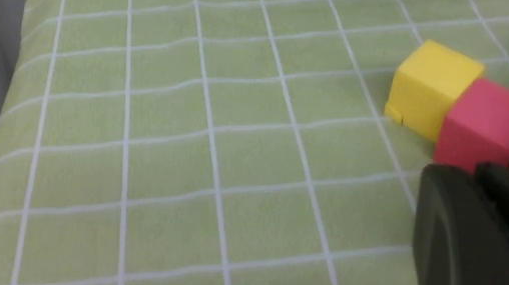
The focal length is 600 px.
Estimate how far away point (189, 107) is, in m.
0.356
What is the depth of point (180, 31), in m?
0.410
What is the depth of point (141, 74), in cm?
37.8
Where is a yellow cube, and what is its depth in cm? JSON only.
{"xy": [431, 79], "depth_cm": 32.3}
